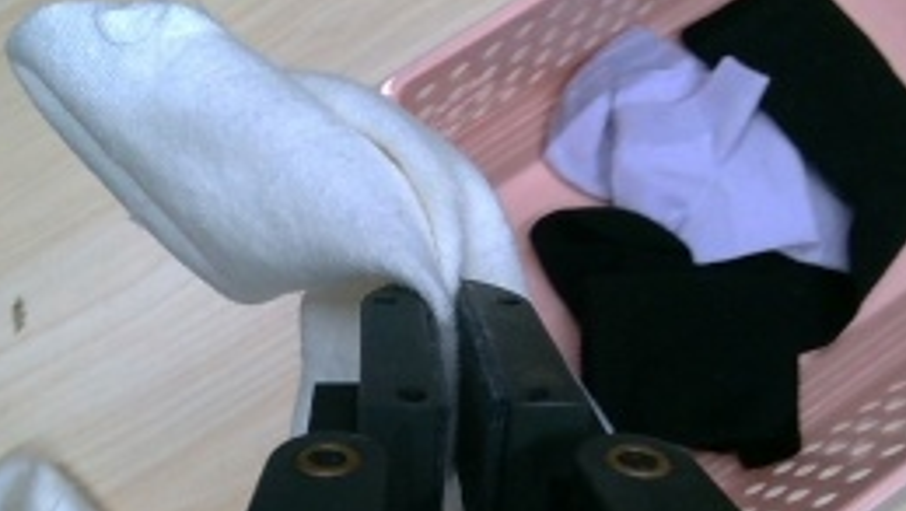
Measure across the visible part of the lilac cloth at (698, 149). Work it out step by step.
True span ≈ 13.6 cm
Endpoints: (580, 75), (844, 240)
Apparent span = sqrt((844 - 580)^2 + (240 - 75)^2) = 311 px
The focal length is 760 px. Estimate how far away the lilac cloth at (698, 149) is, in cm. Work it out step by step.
Depth = focal length * true span / apparent span = 760 * 13.6 / 311 = 33.2 cm
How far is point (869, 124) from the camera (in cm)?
33.5
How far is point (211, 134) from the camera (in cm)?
12.2
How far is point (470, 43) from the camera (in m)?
0.27
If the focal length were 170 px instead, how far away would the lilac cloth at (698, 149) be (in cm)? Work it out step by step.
Depth = focal length * true span / apparent span = 170 * 13.6 / 311 = 7.4 cm
